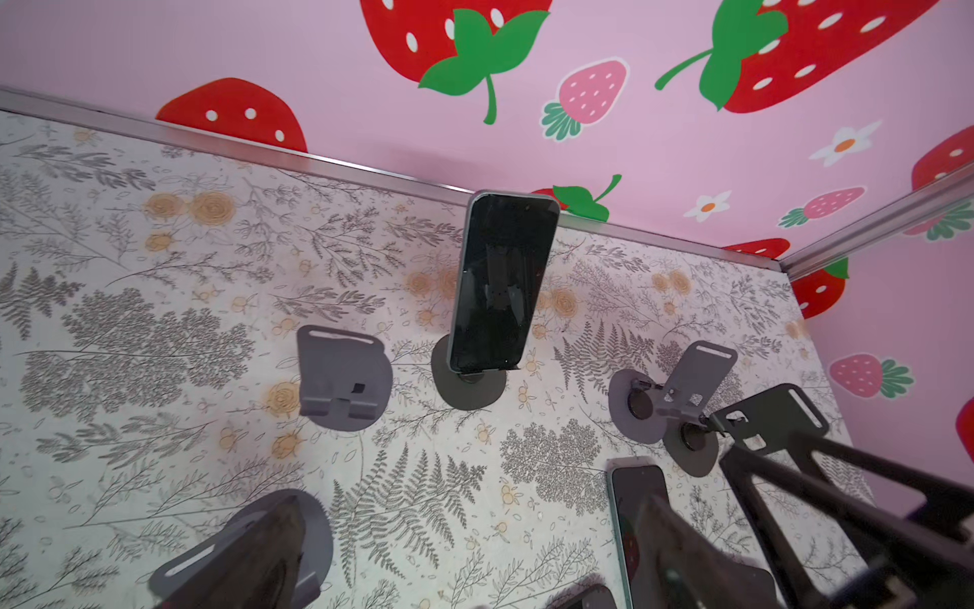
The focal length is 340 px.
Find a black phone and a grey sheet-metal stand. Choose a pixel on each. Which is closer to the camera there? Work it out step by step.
Black phone: at (512, 223), depth: about 24.5 cm
Grey sheet-metal stand: at (752, 421), depth: about 35.9 cm
Comparison: 24.5 < 35.9
Answer: black phone
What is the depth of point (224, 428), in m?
0.29
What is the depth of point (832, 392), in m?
0.53
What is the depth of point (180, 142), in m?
0.37
